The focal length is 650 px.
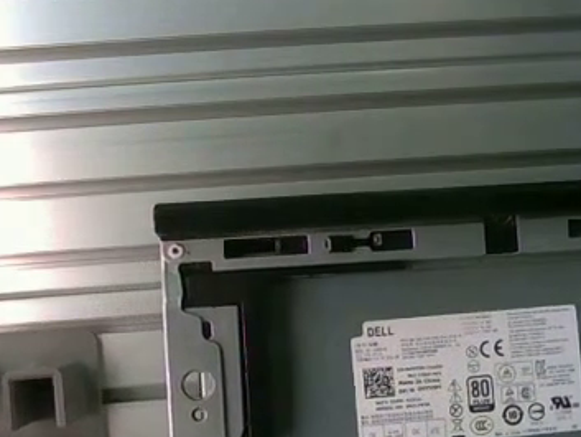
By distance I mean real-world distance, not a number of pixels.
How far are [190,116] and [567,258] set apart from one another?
0.231 metres

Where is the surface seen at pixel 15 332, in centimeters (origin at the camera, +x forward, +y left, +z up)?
(35.5, 15.5, -6.4)

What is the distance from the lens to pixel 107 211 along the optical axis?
37.1 cm

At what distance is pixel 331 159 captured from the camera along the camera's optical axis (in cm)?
38.4

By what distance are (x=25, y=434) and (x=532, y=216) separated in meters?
0.288

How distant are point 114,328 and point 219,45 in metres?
0.174

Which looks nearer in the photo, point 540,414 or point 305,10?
point 540,414

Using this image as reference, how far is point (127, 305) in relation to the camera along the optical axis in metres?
0.365

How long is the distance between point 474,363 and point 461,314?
0.017m

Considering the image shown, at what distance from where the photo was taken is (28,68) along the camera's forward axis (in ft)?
1.243

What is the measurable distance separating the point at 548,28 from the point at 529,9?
17 mm

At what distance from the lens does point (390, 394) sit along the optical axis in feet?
0.698

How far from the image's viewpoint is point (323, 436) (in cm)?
20.9

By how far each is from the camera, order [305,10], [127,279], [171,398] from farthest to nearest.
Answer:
[305,10] → [127,279] → [171,398]

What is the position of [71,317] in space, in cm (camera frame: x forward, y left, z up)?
(36.2, 12.5, -5.6)

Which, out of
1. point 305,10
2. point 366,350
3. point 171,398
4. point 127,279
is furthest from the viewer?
point 305,10

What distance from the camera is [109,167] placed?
1.229 ft

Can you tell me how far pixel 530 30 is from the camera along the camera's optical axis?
403mm

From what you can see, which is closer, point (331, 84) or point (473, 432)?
point (473, 432)

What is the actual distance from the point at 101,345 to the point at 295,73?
0.631ft

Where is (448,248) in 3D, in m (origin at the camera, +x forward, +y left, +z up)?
(0.211, -0.050, -0.010)

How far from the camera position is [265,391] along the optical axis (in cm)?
20.4

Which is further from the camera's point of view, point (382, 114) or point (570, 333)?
point (382, 114)
